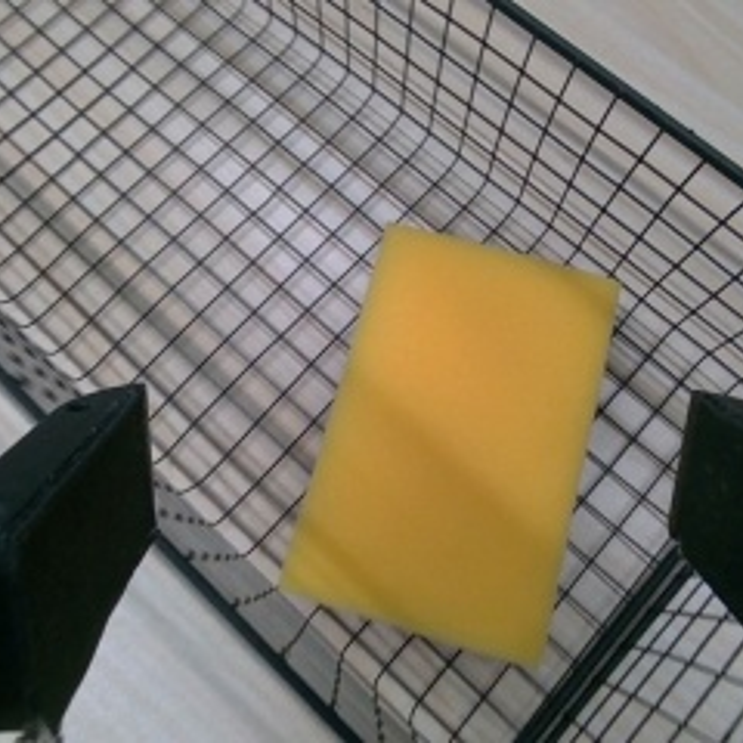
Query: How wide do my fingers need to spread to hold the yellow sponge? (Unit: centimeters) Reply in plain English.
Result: Measured across, the yellow sponge comes to 6.4 centimeters.
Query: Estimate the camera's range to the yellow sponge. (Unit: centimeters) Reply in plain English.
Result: Relative to the camera, the yellow sponge sits at a depth of 16.9 centimeters.
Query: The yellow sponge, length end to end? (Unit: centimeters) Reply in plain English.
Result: The physical length of the yellow sponge comes to roughly 10.4 centimeters.
